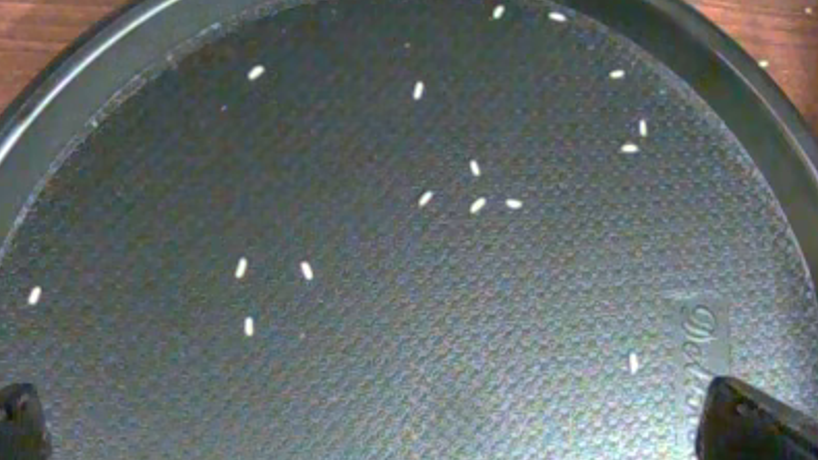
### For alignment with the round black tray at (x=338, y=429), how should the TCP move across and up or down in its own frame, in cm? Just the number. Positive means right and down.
[-1, 11]

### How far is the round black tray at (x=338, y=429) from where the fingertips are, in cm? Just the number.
15

